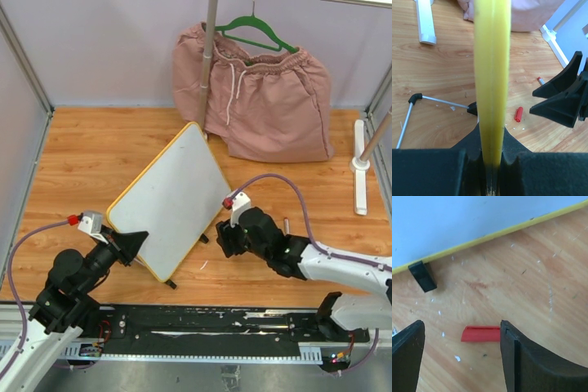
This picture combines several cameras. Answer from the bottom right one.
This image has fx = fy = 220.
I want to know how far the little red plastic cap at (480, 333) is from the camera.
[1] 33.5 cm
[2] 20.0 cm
2
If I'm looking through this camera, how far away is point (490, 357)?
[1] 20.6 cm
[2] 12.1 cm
1
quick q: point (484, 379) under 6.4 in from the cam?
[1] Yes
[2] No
2
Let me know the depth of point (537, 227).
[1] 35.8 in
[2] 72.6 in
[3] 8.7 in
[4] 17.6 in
3
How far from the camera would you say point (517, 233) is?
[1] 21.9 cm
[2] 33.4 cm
1
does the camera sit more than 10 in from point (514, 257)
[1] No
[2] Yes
1
